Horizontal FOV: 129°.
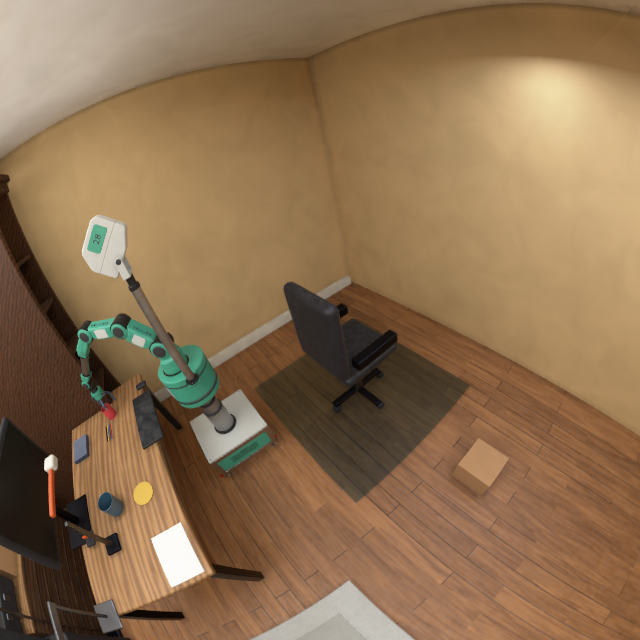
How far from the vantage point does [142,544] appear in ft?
3.115

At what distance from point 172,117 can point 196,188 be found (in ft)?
2.392

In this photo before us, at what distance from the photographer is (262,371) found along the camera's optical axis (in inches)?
114.55

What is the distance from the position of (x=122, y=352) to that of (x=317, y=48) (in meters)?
3.613

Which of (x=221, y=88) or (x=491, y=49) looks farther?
(x=221, y=88)

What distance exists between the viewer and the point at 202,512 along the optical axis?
1.759 metres

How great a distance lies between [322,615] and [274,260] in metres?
3.245

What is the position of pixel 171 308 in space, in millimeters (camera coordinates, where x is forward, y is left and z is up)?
(2561, 1476, 114)

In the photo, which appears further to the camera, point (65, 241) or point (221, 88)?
point (221, 88)

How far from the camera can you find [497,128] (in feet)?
4.570

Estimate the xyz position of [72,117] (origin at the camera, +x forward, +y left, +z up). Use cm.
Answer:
(123.3, 199.7, 163.4)

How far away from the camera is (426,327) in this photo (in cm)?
294.8

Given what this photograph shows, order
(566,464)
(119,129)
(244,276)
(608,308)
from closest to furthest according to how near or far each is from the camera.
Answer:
1. (608,308)
2. (566,464)
3. (119,129)
4. (244,276)

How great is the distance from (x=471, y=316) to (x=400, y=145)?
5.764ft

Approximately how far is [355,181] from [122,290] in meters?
2.621

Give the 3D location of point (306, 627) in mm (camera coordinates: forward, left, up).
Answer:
(1002, 83, -1886)

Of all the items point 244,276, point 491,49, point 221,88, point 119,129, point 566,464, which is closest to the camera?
point 491,49

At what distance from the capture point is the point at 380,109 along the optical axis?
2.041 meters

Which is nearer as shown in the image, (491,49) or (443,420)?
(491,49)

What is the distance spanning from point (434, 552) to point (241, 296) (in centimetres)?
293.2

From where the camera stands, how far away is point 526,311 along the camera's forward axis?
6.485 ft

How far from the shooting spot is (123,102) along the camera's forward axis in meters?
1.456

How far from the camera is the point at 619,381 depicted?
134.8 centimetres
